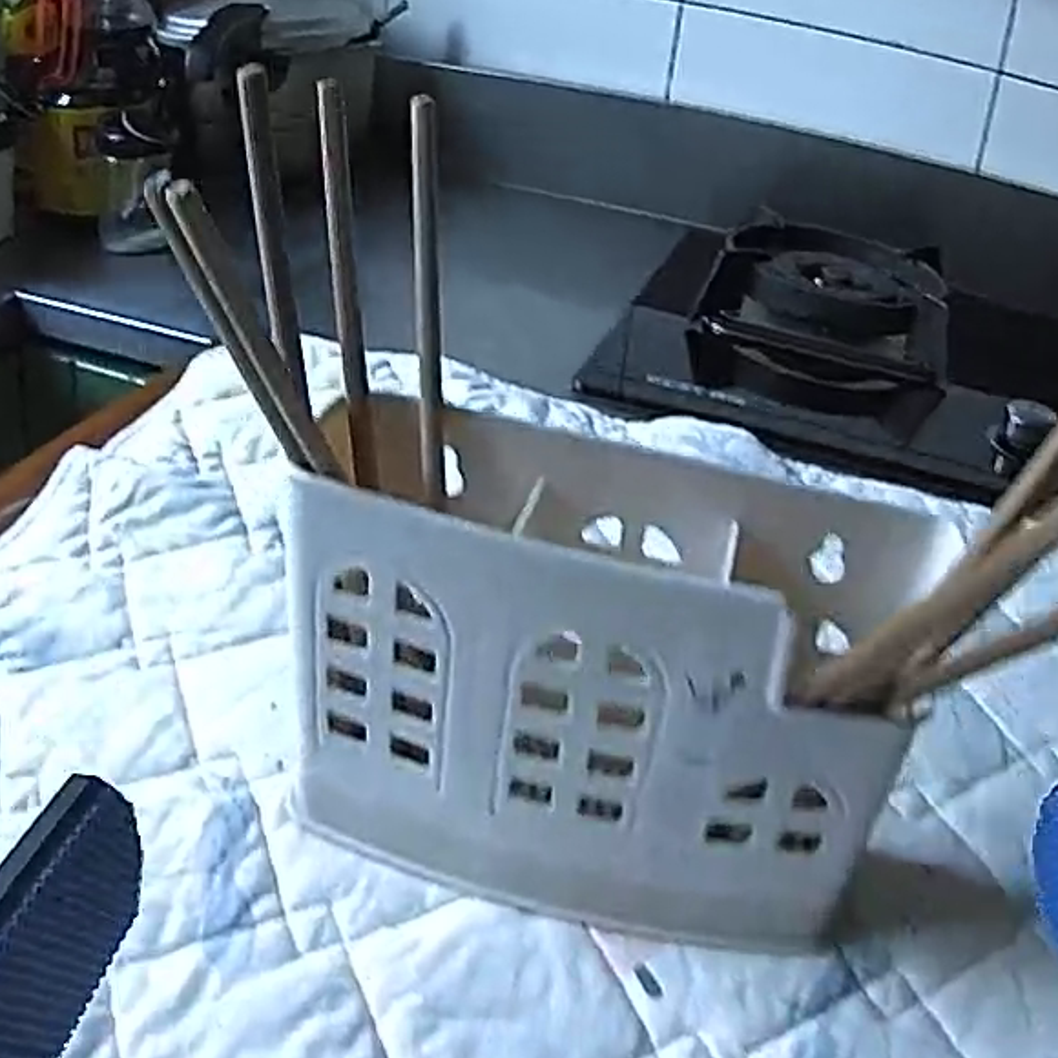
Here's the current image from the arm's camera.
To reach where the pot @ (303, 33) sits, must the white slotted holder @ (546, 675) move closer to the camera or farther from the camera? farther
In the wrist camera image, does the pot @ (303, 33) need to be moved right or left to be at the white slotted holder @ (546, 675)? right
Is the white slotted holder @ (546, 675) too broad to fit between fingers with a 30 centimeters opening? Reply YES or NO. NO
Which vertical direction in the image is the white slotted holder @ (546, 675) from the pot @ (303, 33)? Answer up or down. down
